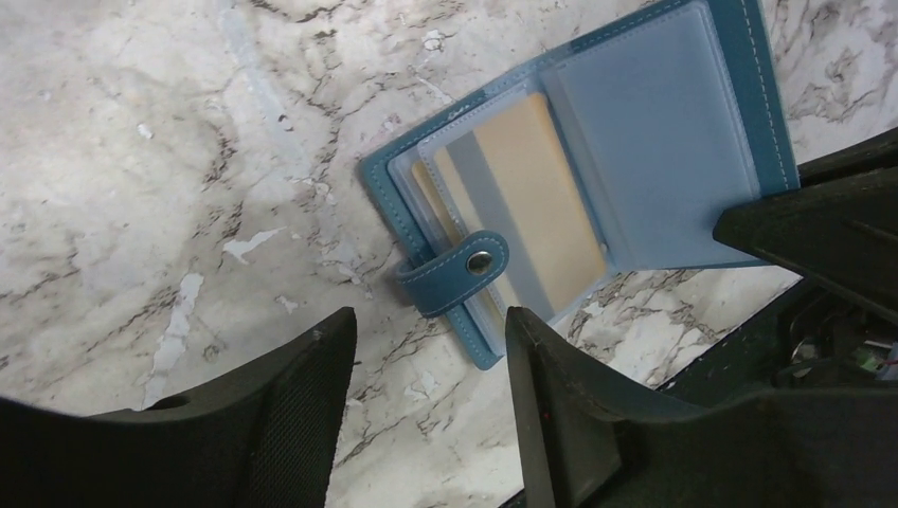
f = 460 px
Operator: How far apart are the jaw tips and the metal snap stud? I need it in cm. Answer in JSON.
Robot: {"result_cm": 3.1}
Operator: Please say whether the card holder located at (588,163) lies to the right of the robot's hand. Answer in JSON.
Robot: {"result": true}
Operator: How far away from the viewer does the card holder located at (588,163) sit? I need it in cm. Answer in JSON.
Robot: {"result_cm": 18.4}
